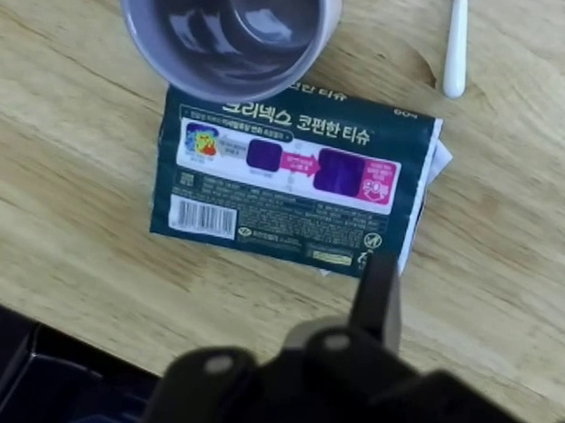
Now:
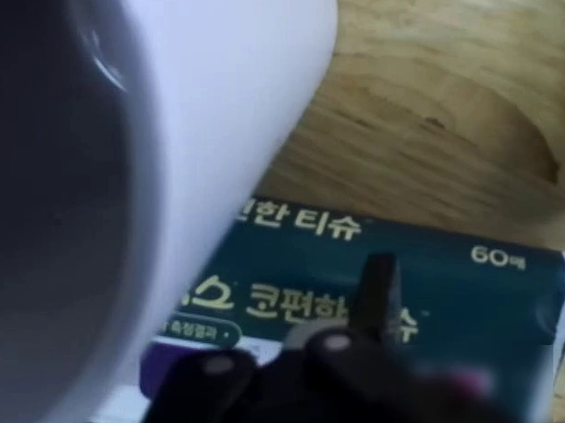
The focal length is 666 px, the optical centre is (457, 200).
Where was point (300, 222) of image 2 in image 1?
[320, 92]
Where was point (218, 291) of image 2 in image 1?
[285, 117]
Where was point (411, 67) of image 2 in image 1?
[372, 30]
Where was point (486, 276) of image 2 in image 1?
[398, 121]
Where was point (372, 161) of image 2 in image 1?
[352, 72]
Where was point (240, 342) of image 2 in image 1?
[292, 141]
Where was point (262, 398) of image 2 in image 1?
on the gripper
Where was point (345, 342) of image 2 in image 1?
on the gripper
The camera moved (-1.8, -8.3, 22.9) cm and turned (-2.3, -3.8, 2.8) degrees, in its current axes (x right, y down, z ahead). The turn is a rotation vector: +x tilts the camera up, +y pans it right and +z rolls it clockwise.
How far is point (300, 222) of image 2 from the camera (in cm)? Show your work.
Match in image 1: (320, 92)
Lens distortion: small
Corrected for the turn = (320, 92) rotated by (2.3, 3.8, -2.8) degrees = (359, 72)
Shift in y = 72 - 222 = -150 px
Pixels from centre = 72 - 200 = -128 px
Depth = (focal length * move down - pixels from centre * move ahead) / shift = (666 * (-8.3) - (-128) * 22.9) / (-150) = (-5527.8 - (-2931.2)) / (-150) = -2596.6 / (-150) = 17.3 cm
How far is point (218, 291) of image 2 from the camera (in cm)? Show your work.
Match in image 1: (285, 117)
Lens distortion: small
Corrected for the turn = (285, 117) rotated by (2.3, 3.8, -2.8) degrees = (326, 99)
Shift in y = 99 - 291 = -192 px
Pixels from centre = 99 - 200 = -101 px
Depth = (focal length * move down - pixels from centre * move ahead) / shift = (666 * (-8.3) - (-101) * 22.9) / (-192) = (-5527.8 - (-2312.9)) / (-192) = -3214.9 / (-192) = 16.7 cm
